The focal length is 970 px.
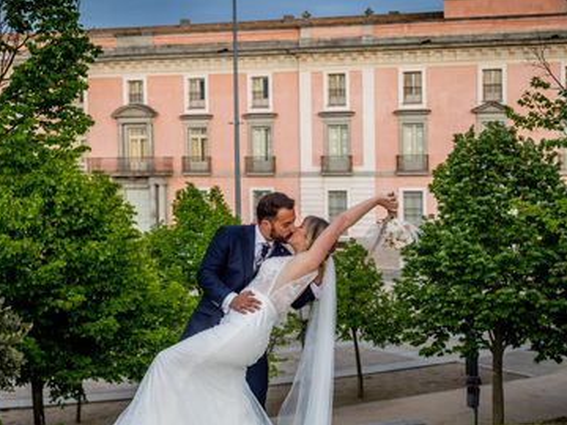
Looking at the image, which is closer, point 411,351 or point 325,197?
point 411,351

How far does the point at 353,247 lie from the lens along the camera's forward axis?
23.7 m

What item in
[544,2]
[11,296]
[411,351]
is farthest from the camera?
[544,2]

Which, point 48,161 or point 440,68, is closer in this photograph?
point 48,161

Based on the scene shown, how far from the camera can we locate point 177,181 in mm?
49492

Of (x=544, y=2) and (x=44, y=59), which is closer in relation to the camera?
(x=44, y=59)

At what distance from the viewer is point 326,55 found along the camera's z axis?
1831 inches

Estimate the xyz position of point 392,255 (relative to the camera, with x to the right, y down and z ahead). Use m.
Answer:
(5.04, 1.99, 44.73)

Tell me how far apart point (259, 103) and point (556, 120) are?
36.4 metres

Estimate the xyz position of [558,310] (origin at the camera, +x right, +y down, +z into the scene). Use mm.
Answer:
(4883, 1753, 17141)

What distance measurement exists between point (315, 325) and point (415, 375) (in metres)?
18.2

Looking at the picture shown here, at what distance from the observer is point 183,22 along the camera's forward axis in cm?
5229

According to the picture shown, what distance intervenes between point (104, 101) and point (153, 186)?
5.13 meters

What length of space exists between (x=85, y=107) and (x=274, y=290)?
46239 mm

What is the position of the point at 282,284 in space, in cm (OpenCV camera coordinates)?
(0, 44, 597)

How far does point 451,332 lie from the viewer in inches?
748

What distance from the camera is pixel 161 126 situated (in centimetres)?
4972

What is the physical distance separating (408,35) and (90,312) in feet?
105

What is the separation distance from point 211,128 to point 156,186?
4.18 metres

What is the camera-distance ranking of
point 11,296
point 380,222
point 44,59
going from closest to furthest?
point 380,222
point 44,59
point 11,296

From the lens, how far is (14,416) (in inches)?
811

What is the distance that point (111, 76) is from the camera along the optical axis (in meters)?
50.1

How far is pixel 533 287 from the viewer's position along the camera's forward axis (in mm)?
17323
